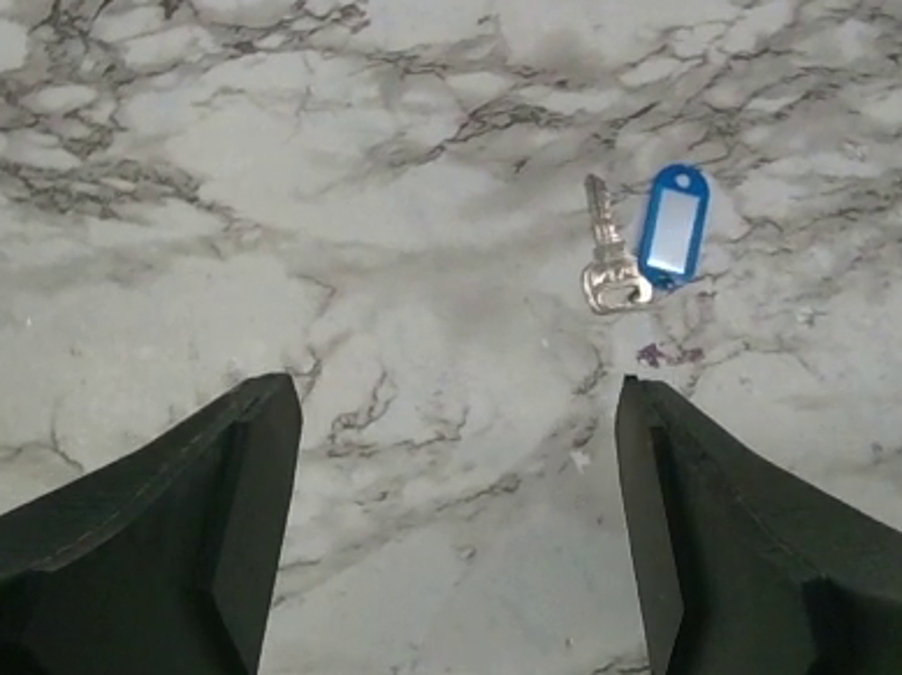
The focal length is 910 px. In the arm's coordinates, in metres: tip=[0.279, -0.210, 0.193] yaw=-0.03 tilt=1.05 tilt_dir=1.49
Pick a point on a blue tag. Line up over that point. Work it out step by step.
Blue tag: at (682, 193)
Where the gripper would land: (434, 424)
Gap right in the image ≈ 0.092 m
Gap up in the image ≈ 0.087 m
Image right, in the arm's axes = (cos(yaw), sin(yaw)) = (cos(-0.03), sin(-0.03)) = (1.000, -0.030)
Image up, in the arm's axes = (-sin(yaw), cos(yaw)) = (0.030, 1.000)
Move = gap right × image right + gap up × image up = 0.092 × (1.000, -0.030) + 0.087 × (0.030, 1.000) = (0.095, 0.084) m
Goal = tip + move = (0.279, -0.210) + (0.095, 0.084) = (0.374, -0.126) m
Length of the move = √(0.095² + 0.084²) = 0.127 m
Lined up before moving (within 0.02 m)? 0.127 ≥ 0.02, so no
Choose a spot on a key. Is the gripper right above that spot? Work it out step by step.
Key: at (615, 286)
Where the gripper would land: (434, 424)
Gap right in the image ≈ 0.066 m
Gap up in the image ≈ 0.051 m
Image right, in the arm's axes = (cos(yaw), sin(yaw)) = (cos(-0.03), sin(-0.03)) = (1.000, -0.030)
Image up, in the arm's axes = (-sin(yaw), cos(yaw)) = (0.030, 1.000)
Move = gap right × image right + gap up × image up = 0.066 × (1.000, -0.030) + 0.051 × (0.030, 1.000) = (0.068, 0.049) m
Goal = tip + move = (0.279, -0.210) + (0.068, 0.049) = (0.347, -0.161) m
Length of the move = √(0.068² + 0.049²) = 0.084 m
Lined up (within 0.02 m)? 0.084 ≥ 0.02, so no
